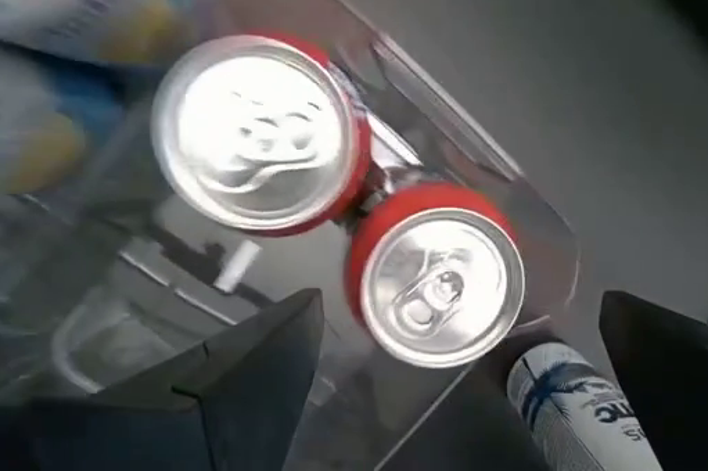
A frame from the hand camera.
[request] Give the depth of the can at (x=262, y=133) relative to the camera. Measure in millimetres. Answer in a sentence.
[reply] From the viewpoint of this photo, the can at (x=262, y=133) is 130 mm away.
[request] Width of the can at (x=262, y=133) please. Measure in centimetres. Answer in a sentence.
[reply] The can at (x=262, y=133) measures 6.2 cm across.
